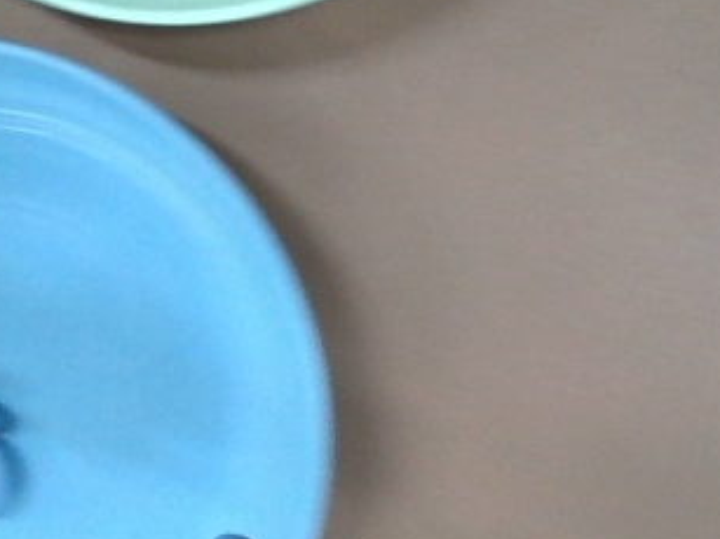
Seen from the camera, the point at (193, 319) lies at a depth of 247 millimetres.
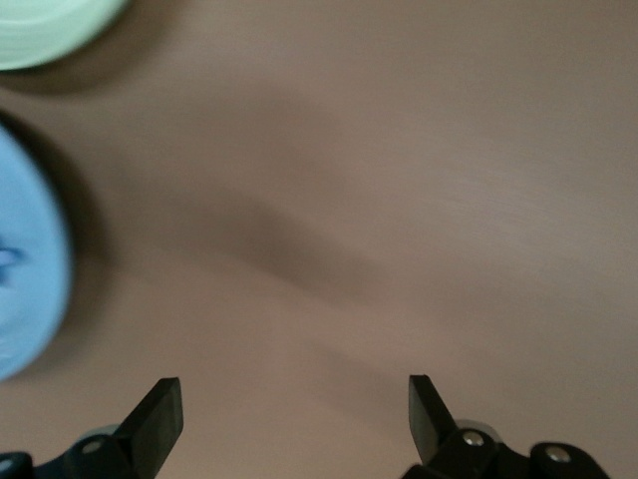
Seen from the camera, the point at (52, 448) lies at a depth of 287 millimetres.
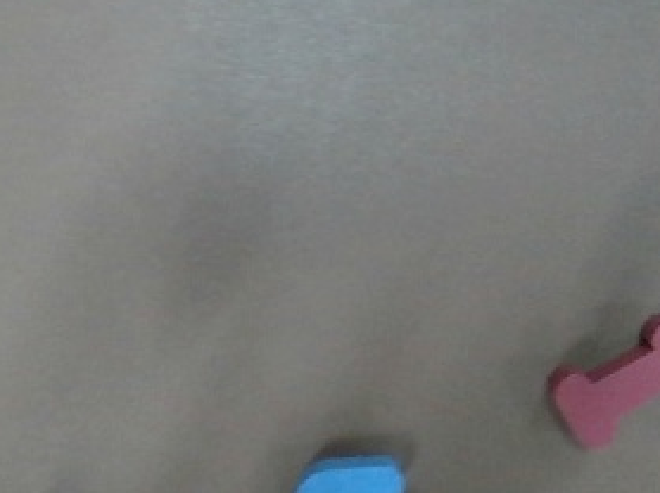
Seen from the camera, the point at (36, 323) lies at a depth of 204 millimetres.
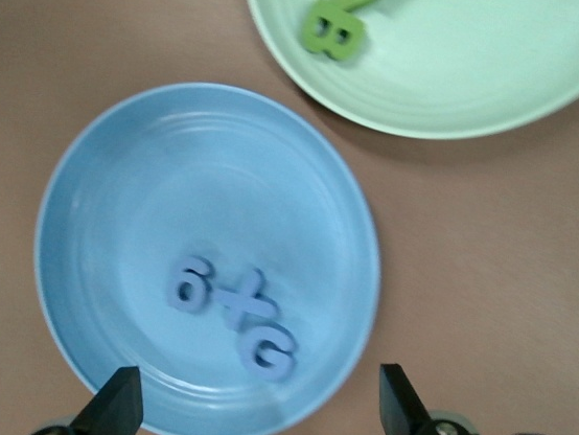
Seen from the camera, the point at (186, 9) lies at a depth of 243 millimetres.
